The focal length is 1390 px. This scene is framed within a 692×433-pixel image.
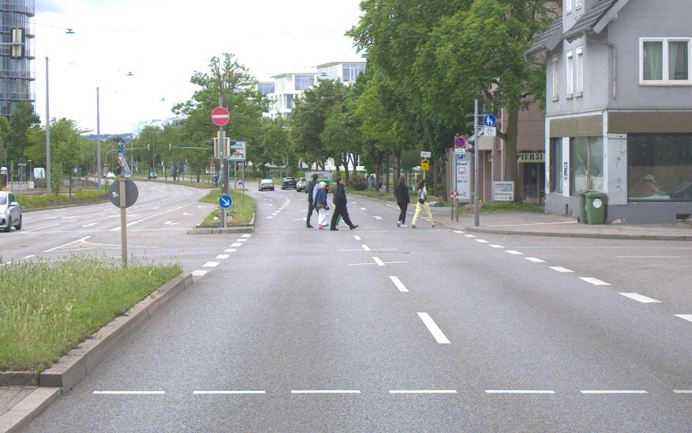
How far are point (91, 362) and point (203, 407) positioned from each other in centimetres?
165

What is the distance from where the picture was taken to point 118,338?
39.8ft

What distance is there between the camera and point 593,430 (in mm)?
8694

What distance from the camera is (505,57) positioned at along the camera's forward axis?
5821 centimetres

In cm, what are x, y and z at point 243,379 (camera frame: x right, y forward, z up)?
(-80, 1084, -126)

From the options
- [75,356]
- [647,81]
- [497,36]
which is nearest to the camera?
[75,356]

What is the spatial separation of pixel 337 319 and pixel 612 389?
17.6 ft

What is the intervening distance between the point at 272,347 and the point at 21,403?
363 centimetres

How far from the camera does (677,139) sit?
5082cm

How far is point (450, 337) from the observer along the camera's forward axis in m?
13.7

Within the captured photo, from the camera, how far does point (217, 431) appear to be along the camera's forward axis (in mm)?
8694

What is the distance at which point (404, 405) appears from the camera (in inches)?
378

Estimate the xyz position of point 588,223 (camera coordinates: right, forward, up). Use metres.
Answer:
(7.64, 43.78, -0.23)

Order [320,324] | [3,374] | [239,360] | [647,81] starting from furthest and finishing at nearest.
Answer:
[647,81] → [320,324] → [239,360] → [3,374]

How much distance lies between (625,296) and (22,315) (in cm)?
922

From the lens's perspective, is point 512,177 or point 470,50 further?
point 512,177

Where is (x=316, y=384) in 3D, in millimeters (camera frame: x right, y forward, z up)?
(-224, 10591, -1274)

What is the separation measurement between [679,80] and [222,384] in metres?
35.4

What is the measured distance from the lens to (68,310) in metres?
12.6

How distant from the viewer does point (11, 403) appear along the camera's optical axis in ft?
30.7

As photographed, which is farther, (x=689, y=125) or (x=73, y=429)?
(x=689, y=125)

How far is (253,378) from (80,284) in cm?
449

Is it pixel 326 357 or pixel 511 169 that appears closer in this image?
pixel 326 357
